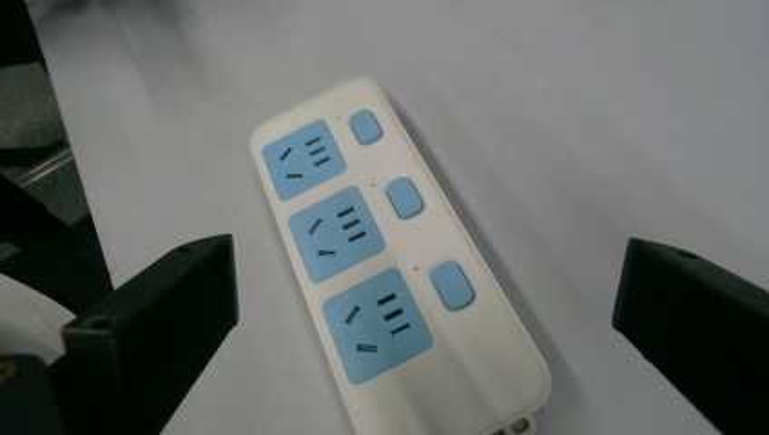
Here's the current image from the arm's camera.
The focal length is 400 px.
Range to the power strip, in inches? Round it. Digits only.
6
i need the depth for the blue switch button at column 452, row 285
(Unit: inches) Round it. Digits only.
6
